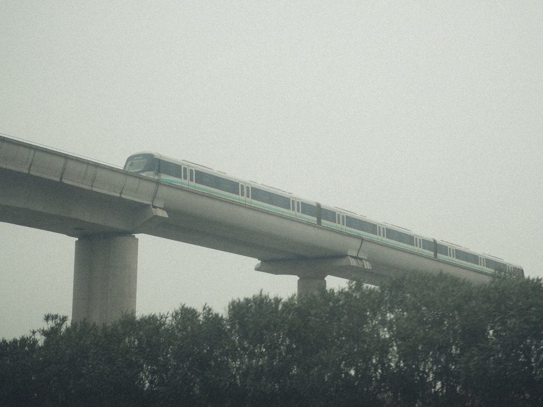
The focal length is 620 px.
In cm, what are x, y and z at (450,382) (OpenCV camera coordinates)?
(718, 721, 2492)

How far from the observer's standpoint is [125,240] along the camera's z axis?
37.6m

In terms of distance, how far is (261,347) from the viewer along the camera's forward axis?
2771cm

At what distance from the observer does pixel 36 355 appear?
31.2 meters

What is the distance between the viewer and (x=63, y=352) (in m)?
30.5

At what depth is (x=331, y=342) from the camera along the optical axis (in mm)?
27203

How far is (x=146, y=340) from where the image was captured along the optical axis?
2932 centimetres

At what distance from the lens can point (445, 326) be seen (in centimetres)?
2574

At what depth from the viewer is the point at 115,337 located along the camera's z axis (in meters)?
30.1

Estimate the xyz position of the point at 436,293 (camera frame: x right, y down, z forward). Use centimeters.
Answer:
(717, 389, 2688)

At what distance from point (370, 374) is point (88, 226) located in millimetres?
18782

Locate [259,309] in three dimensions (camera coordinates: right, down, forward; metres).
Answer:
(-0.54, 4.87, 28.50)

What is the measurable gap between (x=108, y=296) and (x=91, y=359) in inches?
286

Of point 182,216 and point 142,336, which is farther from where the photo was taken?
point 182,216

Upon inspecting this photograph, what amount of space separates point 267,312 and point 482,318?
9289 millimetres

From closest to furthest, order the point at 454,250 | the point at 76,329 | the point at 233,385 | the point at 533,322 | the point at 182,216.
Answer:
the point at 533,322 → the point at 233,385 → the point at 76,329 → the point at 182,216 → the point at 454,250

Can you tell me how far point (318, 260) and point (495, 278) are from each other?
27.6 m

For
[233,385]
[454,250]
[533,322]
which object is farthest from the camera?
[454,250]

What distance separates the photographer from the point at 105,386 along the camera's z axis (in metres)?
28.7

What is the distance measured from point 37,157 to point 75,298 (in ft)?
33.3

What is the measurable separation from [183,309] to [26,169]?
408 inches

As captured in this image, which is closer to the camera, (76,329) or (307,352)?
(307,352)

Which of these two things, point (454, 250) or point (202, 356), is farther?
point (454, 250)
